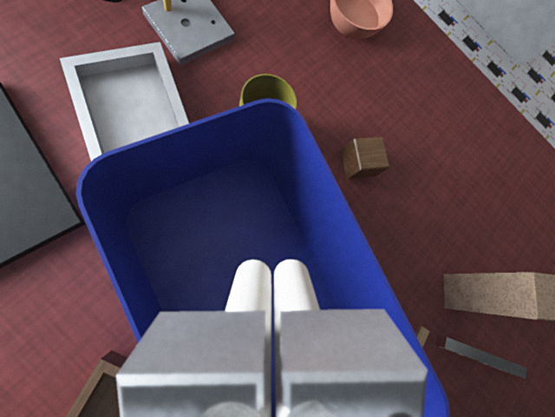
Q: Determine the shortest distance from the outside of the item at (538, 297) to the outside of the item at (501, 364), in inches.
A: 1.0
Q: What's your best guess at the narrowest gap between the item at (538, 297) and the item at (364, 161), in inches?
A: 4.5
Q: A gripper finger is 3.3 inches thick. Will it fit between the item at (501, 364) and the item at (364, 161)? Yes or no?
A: Yes.
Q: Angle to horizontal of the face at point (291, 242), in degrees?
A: 0
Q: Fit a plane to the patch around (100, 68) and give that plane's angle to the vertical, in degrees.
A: 1
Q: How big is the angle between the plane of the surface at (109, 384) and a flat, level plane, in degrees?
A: 0
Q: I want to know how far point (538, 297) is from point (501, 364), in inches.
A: 4.2
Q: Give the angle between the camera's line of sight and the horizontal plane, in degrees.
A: 72
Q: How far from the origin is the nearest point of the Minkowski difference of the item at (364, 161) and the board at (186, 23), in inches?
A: 5.9
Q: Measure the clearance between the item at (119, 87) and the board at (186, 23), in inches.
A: 0.4
